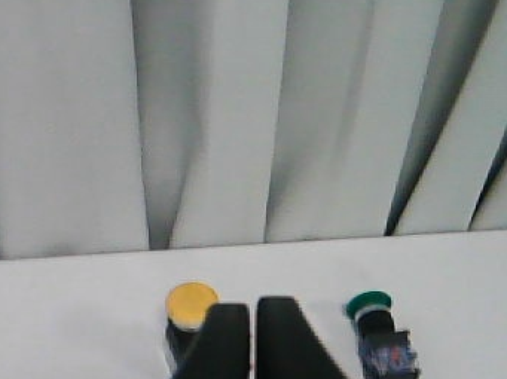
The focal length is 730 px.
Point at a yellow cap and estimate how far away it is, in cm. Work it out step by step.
Position in the image: (189, 300)
Opposite edges: (174, 325), (202, 283)
Span in the image = √((202 - 174)² + (325 - 283)²) = 50 px
True span ≈ 3.6 cm
Distance = focal length · true span / span in the image = 730 · 3.6 / 50 = 52.6 cm
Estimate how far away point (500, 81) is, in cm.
56.9
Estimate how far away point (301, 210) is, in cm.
65.7
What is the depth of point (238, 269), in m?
0.65
